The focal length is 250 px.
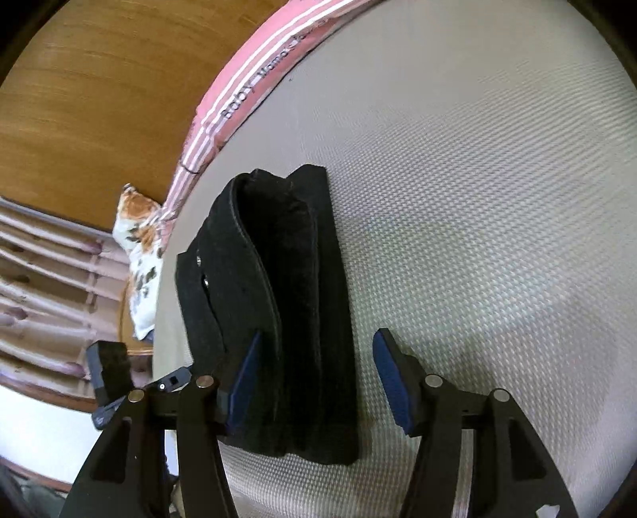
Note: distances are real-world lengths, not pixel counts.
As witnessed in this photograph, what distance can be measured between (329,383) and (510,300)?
97mm

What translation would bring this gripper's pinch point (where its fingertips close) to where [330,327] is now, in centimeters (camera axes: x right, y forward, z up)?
(0.6, 0.2, 0.5)

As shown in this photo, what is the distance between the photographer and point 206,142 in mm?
453

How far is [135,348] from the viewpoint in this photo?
88.3 centimetres

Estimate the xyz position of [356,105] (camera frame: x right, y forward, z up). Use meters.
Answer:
(0.035, 0.184, 0.148)

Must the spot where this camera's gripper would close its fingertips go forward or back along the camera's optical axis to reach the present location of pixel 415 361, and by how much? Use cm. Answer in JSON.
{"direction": "back", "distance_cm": 4.2}

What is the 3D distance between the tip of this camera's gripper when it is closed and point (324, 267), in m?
0.042

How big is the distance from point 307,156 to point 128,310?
48.31 inches

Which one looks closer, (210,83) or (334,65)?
(334,65)

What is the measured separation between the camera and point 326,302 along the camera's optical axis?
0.449ft

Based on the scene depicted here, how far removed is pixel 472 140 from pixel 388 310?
0.355ft

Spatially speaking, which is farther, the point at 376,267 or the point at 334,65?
the point at 334,65

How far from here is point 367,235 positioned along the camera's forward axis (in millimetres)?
145

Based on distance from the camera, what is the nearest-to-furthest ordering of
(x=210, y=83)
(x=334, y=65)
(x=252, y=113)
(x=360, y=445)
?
1. (x=360, y=445)
2. (x=334, y=65)
3. (x=252, y=113)
4. (x=210, y=83)

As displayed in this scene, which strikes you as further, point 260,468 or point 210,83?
point 210,83

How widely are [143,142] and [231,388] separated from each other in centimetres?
88.2

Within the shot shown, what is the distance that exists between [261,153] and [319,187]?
0.569 ft

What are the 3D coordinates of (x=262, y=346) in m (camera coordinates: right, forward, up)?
(-0.027, 0.117, -0.038)

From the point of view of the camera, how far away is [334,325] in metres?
0.132

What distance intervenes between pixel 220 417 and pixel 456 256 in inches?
4.57

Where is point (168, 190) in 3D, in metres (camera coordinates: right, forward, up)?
(-0.602, 0.821, 0.321)

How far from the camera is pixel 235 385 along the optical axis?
2.92 inches

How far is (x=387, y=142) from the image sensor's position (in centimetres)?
15.0

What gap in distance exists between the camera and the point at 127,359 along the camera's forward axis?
283 mm

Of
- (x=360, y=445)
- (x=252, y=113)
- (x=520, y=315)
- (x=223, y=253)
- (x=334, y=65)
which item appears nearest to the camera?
(x=520, y=315)

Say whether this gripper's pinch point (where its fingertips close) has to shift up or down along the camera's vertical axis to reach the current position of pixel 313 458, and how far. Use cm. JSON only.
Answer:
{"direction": "down", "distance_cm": 7.1}

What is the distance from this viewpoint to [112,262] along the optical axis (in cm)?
97.6
